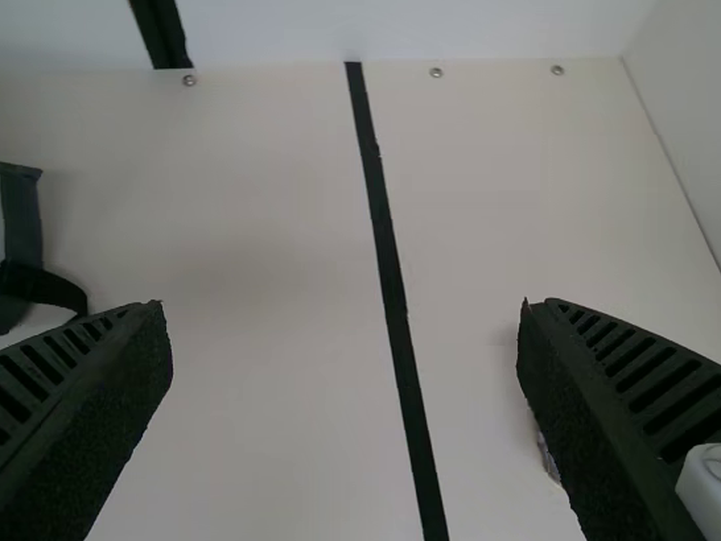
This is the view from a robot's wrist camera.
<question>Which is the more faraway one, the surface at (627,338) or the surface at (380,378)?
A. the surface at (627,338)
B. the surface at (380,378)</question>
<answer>B.</answer>
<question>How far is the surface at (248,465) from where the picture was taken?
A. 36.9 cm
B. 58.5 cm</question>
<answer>A.</answer>
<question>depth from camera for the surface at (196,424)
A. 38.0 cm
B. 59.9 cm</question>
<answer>A.</answer>
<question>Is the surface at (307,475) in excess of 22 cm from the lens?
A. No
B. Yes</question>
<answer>B.</answer>
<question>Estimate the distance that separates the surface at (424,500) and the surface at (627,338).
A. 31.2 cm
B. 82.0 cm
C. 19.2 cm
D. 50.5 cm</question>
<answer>A.</answer>
